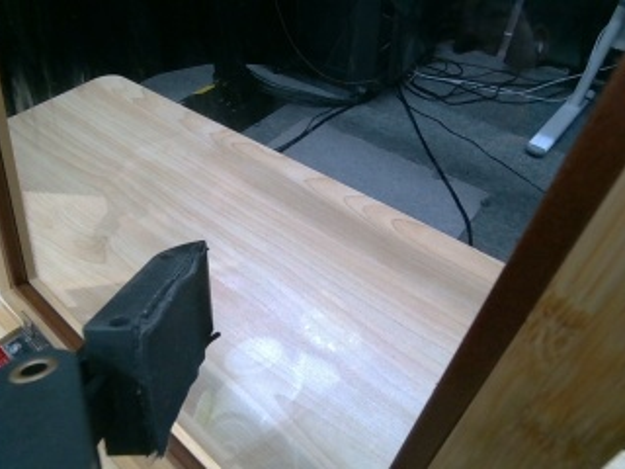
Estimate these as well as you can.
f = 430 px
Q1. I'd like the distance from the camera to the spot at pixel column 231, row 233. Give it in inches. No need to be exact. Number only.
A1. 14

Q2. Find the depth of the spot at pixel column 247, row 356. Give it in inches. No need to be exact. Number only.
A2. 11

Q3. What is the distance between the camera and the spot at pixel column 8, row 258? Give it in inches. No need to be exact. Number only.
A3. 8

